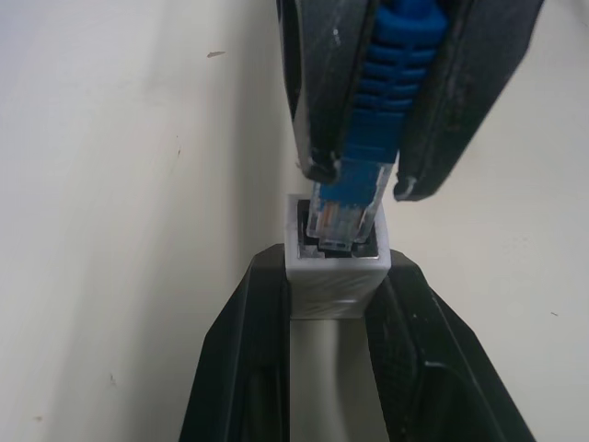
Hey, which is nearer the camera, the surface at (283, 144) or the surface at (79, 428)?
surface at (79, 428)
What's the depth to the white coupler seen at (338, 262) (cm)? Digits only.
7.0
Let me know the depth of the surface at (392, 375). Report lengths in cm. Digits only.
6.7
